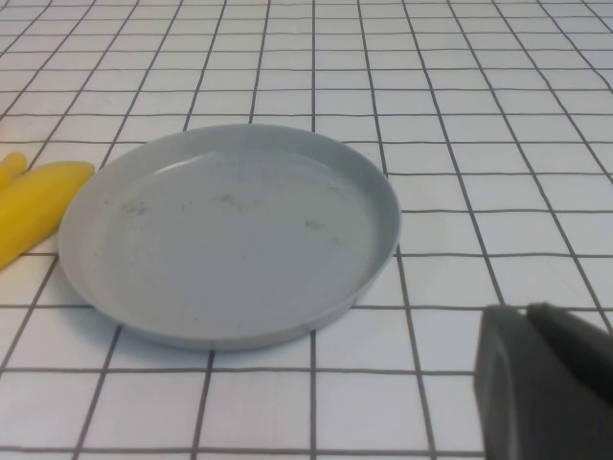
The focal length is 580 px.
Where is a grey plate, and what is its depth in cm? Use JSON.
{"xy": [233, 237], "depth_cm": 35.4}
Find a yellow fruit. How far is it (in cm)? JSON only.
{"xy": [34, 201], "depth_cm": 34.8}
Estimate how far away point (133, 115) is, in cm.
48.1
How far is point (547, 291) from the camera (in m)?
0.327
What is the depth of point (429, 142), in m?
0.450
